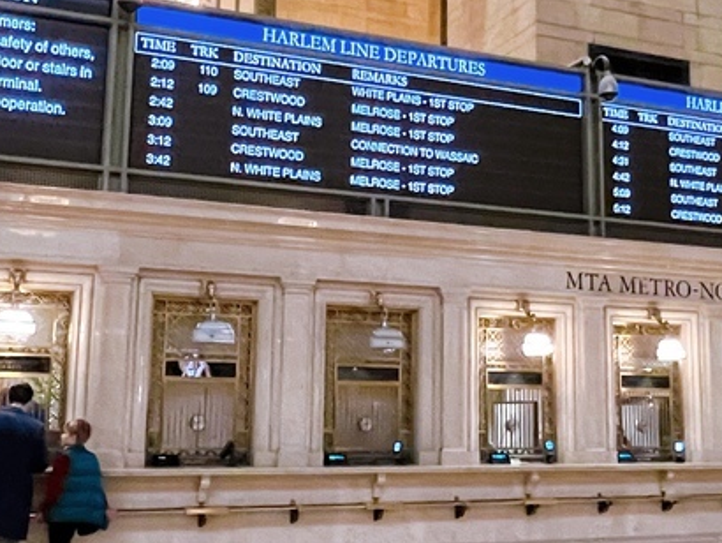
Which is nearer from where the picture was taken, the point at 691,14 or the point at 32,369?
the point at 32,369

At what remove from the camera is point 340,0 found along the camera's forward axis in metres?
19.8

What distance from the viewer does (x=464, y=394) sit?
9543mm

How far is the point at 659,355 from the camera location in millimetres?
10381

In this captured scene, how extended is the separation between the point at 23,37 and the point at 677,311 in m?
6.62

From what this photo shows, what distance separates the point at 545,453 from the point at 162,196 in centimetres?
429

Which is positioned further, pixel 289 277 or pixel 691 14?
pixel 691 14

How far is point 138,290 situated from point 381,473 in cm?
255

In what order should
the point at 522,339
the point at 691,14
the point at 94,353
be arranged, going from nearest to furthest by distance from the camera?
the point at 94,353 → the point at 522,339 → the point at 691,14

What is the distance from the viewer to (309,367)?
9.11 m

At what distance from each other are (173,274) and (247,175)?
1057 millimetres

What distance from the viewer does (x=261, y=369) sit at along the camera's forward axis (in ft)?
29.5

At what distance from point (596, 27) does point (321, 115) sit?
17.3 feet

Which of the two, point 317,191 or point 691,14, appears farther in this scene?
point 691,14

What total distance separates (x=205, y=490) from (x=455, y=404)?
238 cm

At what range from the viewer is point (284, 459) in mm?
8916

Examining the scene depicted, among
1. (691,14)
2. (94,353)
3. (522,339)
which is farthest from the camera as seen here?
(691,14)

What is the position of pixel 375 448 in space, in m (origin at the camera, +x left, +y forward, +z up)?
(-0.15, 9.57, -1.60)

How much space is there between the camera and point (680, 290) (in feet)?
34.2

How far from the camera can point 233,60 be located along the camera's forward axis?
361 inches

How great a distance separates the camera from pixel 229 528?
8649mm

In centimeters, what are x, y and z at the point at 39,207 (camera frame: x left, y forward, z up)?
(248, 829, 50)

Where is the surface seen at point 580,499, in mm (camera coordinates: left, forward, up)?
(-2053, 9703, -2122)
